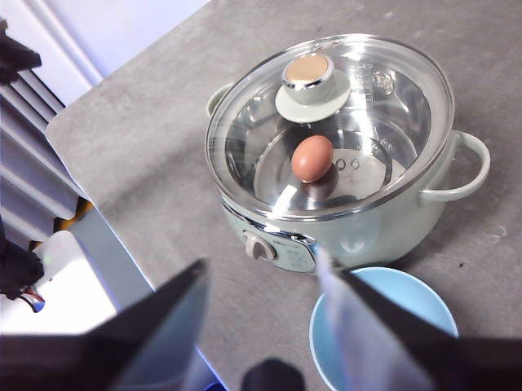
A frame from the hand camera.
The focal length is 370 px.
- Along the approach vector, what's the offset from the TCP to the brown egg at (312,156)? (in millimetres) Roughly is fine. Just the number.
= 273
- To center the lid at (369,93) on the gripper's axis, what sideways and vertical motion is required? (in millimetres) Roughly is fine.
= 114 right; 29 up
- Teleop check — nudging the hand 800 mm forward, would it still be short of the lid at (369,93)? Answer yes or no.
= no
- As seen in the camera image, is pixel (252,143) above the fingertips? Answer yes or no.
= yes
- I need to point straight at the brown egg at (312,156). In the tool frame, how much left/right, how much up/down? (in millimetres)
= 50 right; 34 down
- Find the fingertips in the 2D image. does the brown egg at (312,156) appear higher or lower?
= higher
